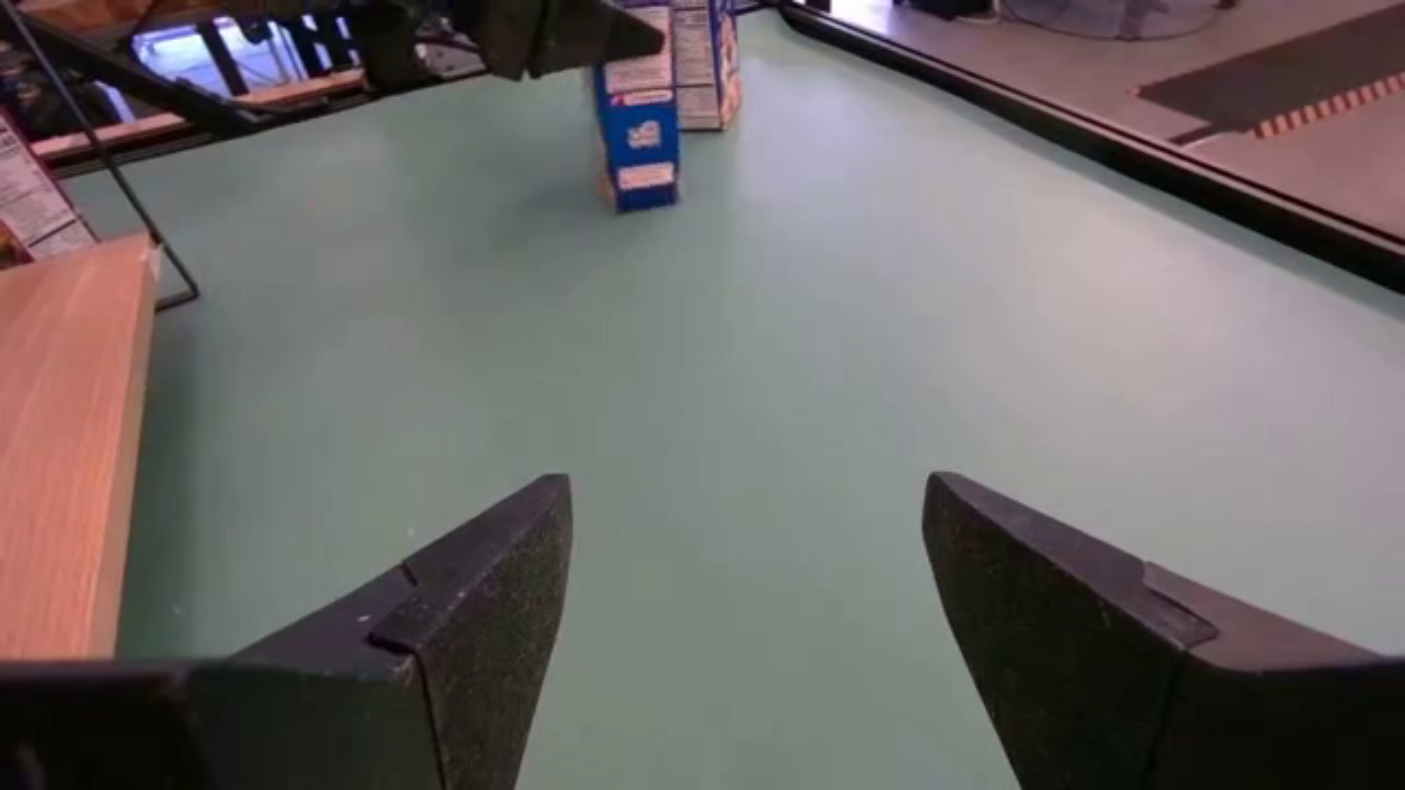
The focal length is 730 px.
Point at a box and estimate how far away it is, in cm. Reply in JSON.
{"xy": [631, 84], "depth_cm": 40.8}
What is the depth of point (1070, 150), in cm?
46.8
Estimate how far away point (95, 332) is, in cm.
33.4
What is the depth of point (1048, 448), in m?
0.29
